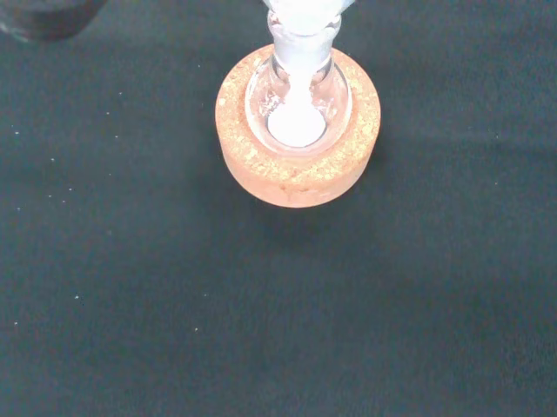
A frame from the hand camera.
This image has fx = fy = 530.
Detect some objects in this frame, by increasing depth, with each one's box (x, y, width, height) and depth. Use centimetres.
- glass flask: [245, 0, 108, 156]; 23.8 cm
- cork ring stand: [216, 45, 164, 163]; 24.0 cm

